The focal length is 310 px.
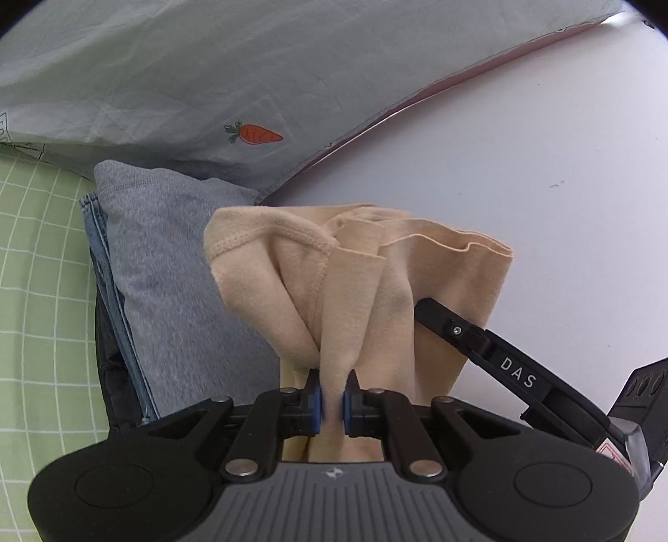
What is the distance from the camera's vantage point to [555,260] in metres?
0.237

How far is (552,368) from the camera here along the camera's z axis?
22.7cm

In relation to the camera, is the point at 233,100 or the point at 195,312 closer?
the point at 195,312

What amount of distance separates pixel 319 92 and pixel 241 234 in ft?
0.915

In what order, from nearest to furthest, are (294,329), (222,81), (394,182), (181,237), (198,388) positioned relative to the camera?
1. (294,329)
2. (198,388)
3. (181,237)
4. (222,81)
5. (394,182)

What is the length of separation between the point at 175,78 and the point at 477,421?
369 millimetres

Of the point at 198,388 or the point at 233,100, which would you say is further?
the point at 233,100

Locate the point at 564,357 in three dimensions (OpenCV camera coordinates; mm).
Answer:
(211, 49, 221)

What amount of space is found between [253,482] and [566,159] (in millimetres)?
367

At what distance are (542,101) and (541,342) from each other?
0.919ft

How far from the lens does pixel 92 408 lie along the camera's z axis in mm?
219

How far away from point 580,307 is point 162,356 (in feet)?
1.121

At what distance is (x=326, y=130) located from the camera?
35.5cm

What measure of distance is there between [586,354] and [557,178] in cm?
17.7

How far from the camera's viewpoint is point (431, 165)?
32.7cm

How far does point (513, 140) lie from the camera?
10.57 inches

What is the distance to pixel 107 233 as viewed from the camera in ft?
0.612

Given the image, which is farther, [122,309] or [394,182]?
[394,182]

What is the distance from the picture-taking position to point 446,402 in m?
0.092

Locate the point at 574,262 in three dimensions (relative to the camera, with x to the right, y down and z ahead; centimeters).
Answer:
(22.7, -3.8, 22.5)

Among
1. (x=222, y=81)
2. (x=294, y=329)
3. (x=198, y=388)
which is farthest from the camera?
(x=222, y=81)

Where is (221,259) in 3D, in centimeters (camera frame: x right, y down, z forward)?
(-4.2, -1.7, 11.2)

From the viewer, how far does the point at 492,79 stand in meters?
0.283
